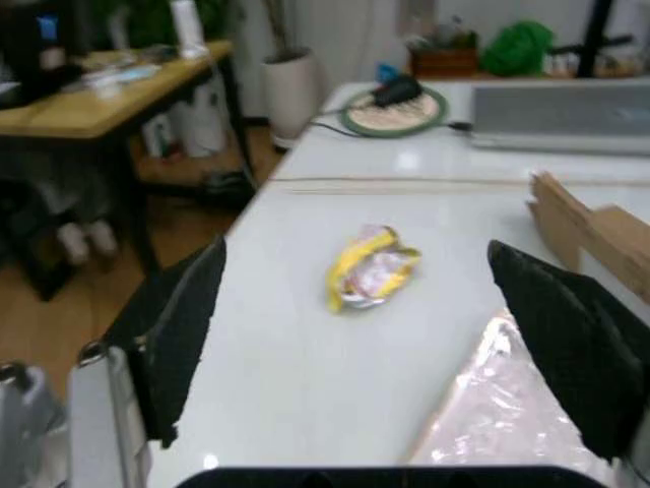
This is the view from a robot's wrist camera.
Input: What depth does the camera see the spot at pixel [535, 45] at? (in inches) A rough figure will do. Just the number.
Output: 69
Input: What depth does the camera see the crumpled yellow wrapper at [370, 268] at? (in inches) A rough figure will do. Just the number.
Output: 14
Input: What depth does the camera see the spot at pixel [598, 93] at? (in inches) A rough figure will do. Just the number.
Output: 22
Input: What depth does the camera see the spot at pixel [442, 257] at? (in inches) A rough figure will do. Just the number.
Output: 15
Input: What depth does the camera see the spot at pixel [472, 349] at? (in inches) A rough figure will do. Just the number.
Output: 12
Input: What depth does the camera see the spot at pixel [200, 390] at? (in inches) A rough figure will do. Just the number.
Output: 12
